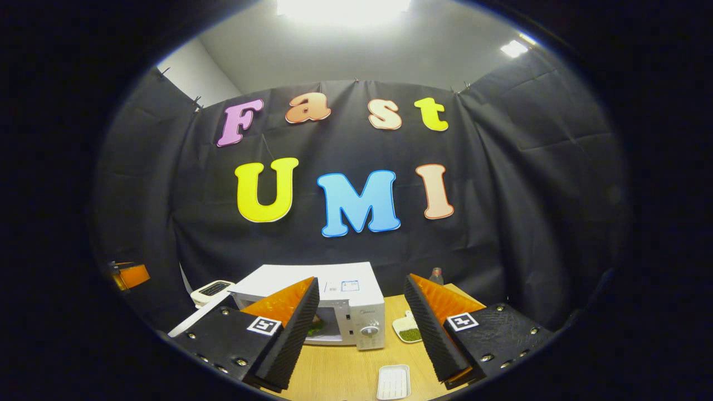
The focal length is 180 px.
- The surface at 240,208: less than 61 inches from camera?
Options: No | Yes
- Yes
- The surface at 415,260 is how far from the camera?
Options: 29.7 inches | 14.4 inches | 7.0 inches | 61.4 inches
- 29.7 inches
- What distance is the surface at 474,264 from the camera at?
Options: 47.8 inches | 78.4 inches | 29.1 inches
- 29.1 inches
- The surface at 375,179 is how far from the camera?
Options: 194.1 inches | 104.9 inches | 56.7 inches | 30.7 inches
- 30.7 inches
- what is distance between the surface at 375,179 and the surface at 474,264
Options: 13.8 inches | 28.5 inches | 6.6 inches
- 28.5 inches
